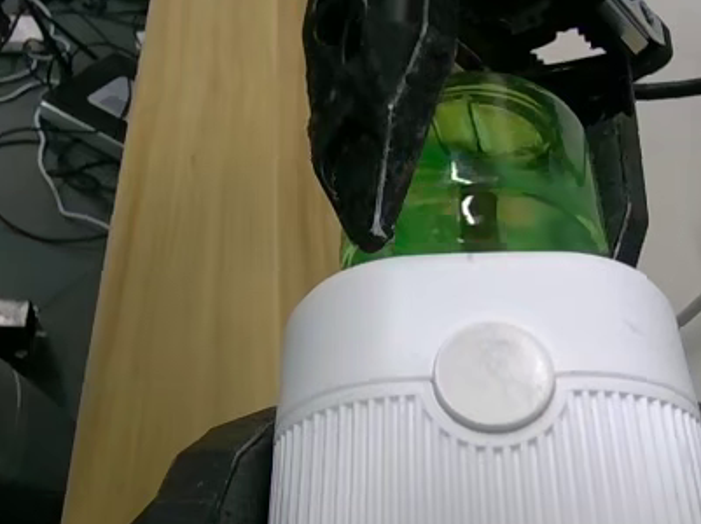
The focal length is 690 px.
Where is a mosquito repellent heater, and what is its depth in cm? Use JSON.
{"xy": [495, 486], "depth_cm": 6.8}
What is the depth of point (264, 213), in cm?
43.3
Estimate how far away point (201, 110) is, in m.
0.471
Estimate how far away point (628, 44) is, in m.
0.154
